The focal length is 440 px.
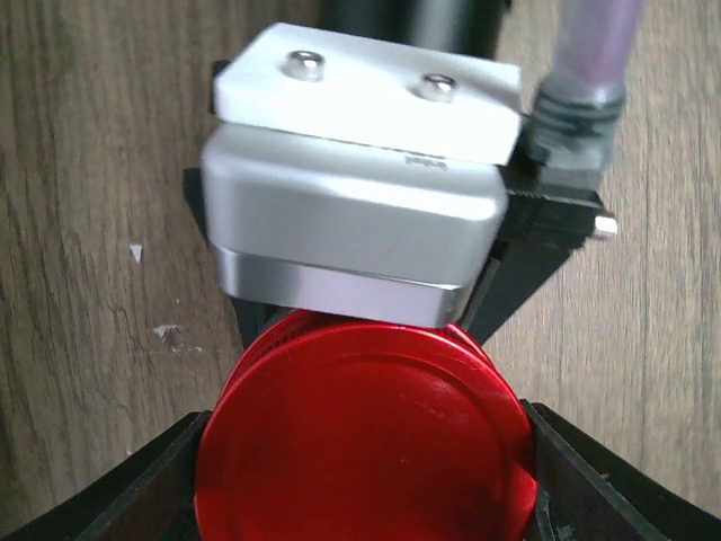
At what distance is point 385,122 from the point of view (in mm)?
62

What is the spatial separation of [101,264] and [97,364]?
0.046 m

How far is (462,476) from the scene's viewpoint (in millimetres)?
79

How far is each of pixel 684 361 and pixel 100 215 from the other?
0.901 feet

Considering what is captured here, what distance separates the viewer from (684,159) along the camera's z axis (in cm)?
19.6

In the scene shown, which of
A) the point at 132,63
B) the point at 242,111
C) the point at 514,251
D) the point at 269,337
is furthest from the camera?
the point at 132,63

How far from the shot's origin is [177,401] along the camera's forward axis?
0.201 meters

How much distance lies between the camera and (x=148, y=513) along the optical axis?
0.198ft

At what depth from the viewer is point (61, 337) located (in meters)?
0.197

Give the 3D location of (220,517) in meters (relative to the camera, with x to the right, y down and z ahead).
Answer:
(-0.027, 0.045, 0.080)

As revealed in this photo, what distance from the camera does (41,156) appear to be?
0.189 m

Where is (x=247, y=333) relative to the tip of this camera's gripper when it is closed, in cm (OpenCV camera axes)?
(-4.0, -1.5, 5.2)

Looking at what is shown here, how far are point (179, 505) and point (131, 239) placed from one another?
0.153m

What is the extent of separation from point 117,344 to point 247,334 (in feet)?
0.294

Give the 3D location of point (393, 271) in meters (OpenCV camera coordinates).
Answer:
(0.004, 0.000, 0.064)

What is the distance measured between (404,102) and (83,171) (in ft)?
0.598

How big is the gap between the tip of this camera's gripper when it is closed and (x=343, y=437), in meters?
0.019

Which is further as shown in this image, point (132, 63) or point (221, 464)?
point (132, 63)

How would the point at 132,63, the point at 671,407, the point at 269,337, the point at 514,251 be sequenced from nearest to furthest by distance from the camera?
1. the point at 269,337
2. the point at 514,251
3. the point at 132,63
4. the point at 671,407

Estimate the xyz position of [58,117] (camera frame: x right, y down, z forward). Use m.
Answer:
(-0.132, -0.067, 0.188)

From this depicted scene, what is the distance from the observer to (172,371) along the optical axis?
0.656 ft

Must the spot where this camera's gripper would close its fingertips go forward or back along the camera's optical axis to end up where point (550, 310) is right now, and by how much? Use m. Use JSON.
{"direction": "forward", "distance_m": 0.106}

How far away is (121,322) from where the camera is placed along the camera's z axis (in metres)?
0.197

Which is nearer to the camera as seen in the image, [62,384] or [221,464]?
[221,464]

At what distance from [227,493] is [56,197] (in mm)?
174

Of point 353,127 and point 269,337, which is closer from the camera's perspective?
point 353,127

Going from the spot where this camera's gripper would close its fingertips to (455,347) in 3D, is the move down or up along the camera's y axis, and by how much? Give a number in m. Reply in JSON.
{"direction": "up", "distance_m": 0.022}
